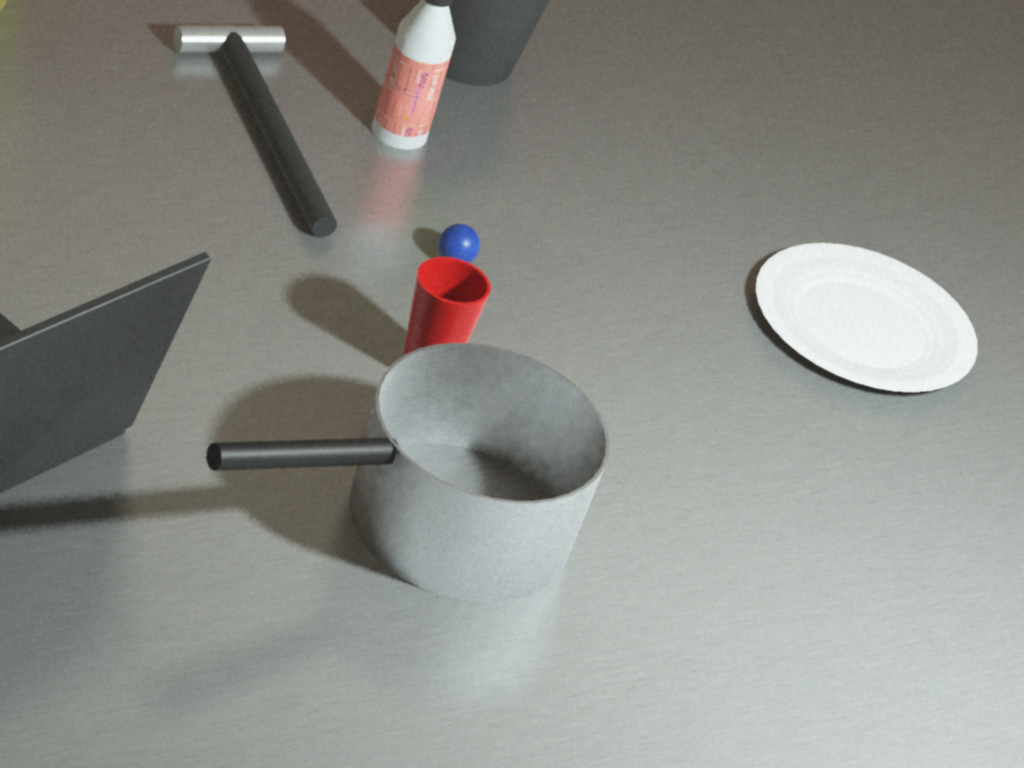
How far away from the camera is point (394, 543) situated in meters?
2.327

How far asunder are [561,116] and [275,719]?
962 millimetres

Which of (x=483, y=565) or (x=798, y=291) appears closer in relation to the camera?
(x=483, y=565)

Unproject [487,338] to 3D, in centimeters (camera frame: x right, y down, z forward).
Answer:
(-2.3, -4.2, 261.9)

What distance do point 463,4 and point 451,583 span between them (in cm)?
77.3

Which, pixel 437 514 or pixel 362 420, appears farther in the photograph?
pixel 362 420

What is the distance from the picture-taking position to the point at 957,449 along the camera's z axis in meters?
2.673

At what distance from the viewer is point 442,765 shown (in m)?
2.188

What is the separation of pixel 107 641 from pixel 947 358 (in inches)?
37.71

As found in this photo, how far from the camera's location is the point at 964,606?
2.498 m

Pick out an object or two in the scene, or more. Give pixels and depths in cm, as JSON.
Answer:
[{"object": "ball", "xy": [459, 242], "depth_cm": 266.7}, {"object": "cup", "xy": [445, 303], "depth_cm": 247.2}]

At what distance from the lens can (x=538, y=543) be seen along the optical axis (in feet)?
7.595

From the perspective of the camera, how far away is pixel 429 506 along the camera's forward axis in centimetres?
228.5

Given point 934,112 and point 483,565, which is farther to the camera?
point 934,112

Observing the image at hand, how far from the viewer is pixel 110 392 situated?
230.0cm

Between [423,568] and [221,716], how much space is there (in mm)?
239

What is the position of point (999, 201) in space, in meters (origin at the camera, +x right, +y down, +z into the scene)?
(0.523, -0.196, 3.036)

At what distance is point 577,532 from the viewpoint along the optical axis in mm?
2373
